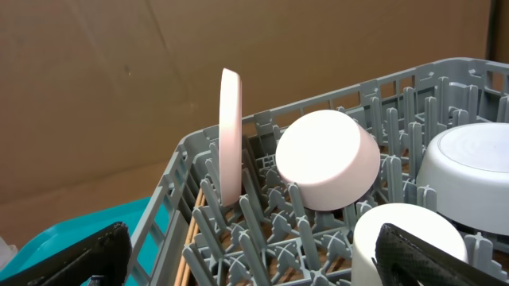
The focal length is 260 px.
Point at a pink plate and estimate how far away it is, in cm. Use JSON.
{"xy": [231, 100], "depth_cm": 27.2}
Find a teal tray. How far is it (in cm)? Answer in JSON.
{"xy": [71, 230], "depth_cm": 47.8}
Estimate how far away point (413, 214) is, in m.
0.160
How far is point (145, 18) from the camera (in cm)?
51.5
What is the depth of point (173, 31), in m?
0.526
